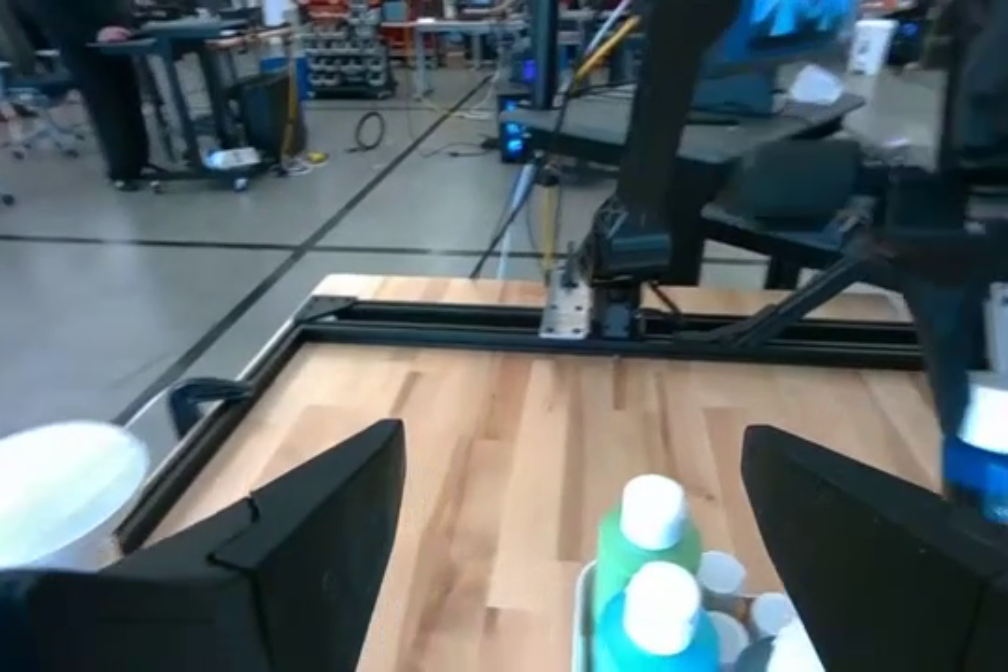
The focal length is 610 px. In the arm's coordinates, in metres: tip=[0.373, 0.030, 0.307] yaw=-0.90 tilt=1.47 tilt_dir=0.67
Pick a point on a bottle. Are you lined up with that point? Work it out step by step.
Bottle: at (1001, 448)
Where the gripper would land if lowered straight down: below the image
Offset right in the image ≈ 0.151 m
Offset up in the image ≈ 0.077 m
Image right, in the arm's axes = (cos(yaw), sin(yaw)) = (cos(-0.90), sin(-0.90)) = (0.622, -0.783)
Image up, in the arm's axes = (-sin(yaw), cos(yaw)) = (0.783, 0.622)
Move = offset right * image right + offset up * image up = 0.151 * (0.622, -0.783) + 0.077 * (0.783, 0.622) = (0.154, -0.070) m
Target = tip + move = (0.373, 0.030) + (0.154, -0.070) = (0.527, -0.040) m
Length of the move = sqrt(0.154^2 + (-0.070)^2) = 0.169 m
Lined up (within 0.02 m)? 0.169 >= 0.02, so no
